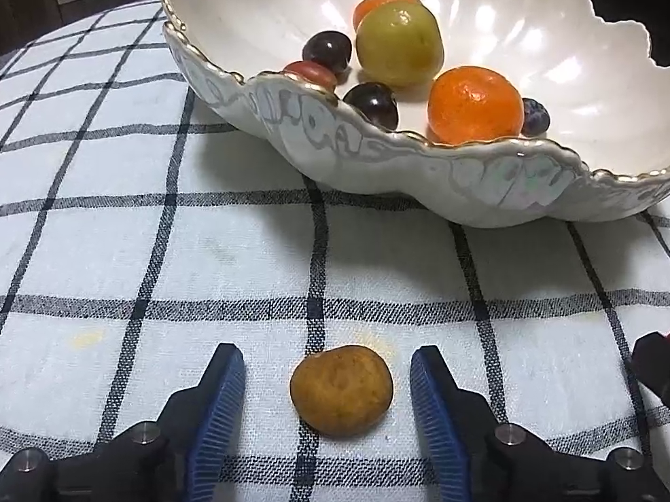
Q: If a report wrongly lists one of the small brown round fruit @ column 340, row 390 or the green fruit @ column 398, row 43 as the smaller, which one does it list?
a. the green fruit
b. the small brown round fruit
A: a.
Q: To touch the green fruit @ column 398, row 43, would the camera have to travel farther than the small brown round fruit @ column 340, row 390 is from it?
a. no
b. yes
A: b.
Q: For a person standing where the camera is and facing the same way, which hand, left or right, is farther from the white scalloped bowl @ column 468, row 188?
a. right
b. left
A: b.
Q: Centered and lined up on top of the green fruit @ column 398, row 43, would the small brown round fruit @ column 340, row 390 extend past both ends of it?
a. yes
b. no
A: b.
Q: Should the camera swing right or left to carry the white scalloped bowl @ column 468, row 188 away from the centre of the view?
a. right
b. left
A: b.
